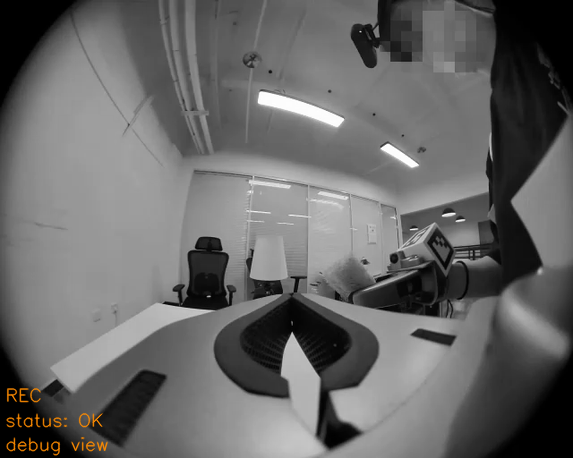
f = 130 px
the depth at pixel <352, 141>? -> From the viewpoint of this photo, pixel <352, 141> is 2.72 m away.
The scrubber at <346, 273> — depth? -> In this image, the depth of the scrubber at <346, 273> is roughly 0.17 m.
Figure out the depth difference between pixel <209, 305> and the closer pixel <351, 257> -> Compared with pixel <351, 257>, pixel <209, 305> is farther from the lens by 1.08 m.
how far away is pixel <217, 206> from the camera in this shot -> In this image, the depth of pixel <217, 206> is roughly 2.15 m.
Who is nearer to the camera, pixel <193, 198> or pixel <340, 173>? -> In this photo, of pixel <193, 198> and pixel <340, 173>, the one closer to the camera is pixel <193, 198>.
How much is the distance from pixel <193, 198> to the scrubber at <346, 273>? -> A string stretched from pixel <193, 198> to the scrubber at <346, 273> would measure 2.60 m.
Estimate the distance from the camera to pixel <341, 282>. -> The image puts pixel <341, 282> at a depth of 0.17 m.
